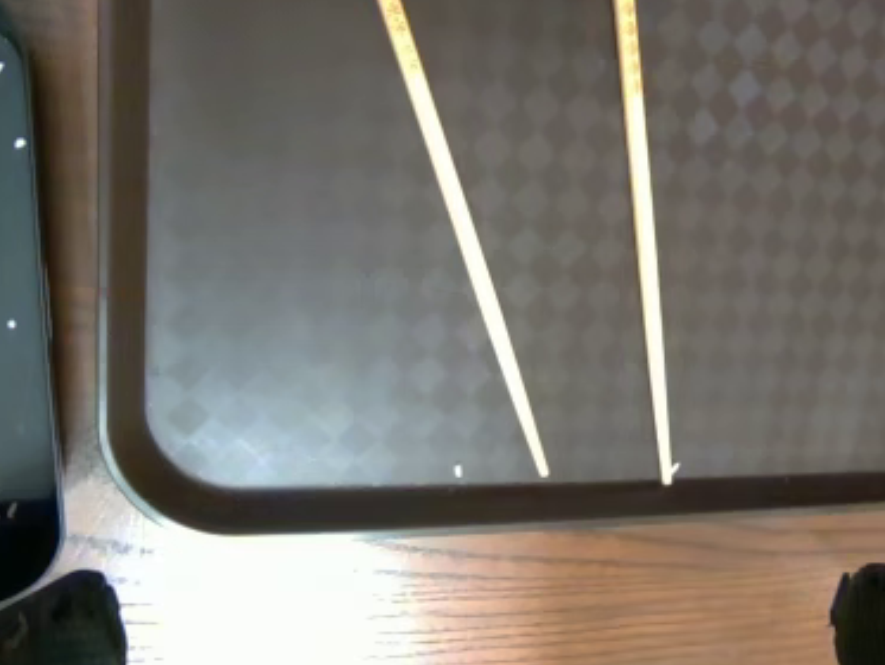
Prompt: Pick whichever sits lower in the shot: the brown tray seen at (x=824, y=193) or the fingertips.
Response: The fingertips are lower in the shot.

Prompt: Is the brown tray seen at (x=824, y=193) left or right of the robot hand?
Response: Right!

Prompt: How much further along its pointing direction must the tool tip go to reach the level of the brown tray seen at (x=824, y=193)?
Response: The brown tray seen at (x=824, y=193) is 262 millimetres ahead.

